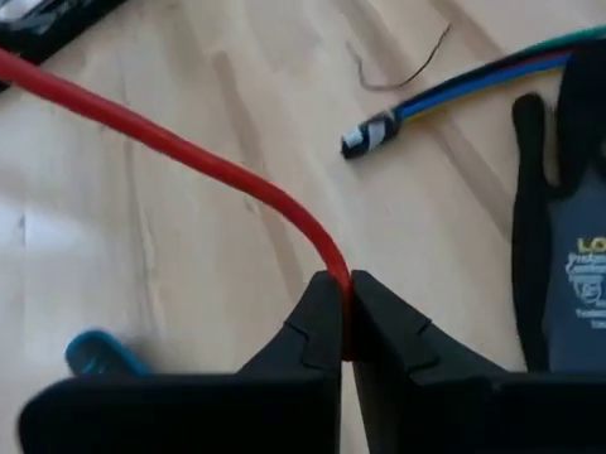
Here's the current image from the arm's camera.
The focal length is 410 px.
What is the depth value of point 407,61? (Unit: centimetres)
~26.5 cm.
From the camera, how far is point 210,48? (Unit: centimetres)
~34.9 cm.
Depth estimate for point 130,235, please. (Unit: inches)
~12.2 in.
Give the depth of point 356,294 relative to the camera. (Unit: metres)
~0.089 m.
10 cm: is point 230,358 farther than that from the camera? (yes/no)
Yes.
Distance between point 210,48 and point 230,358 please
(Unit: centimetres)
~25.8 cm.
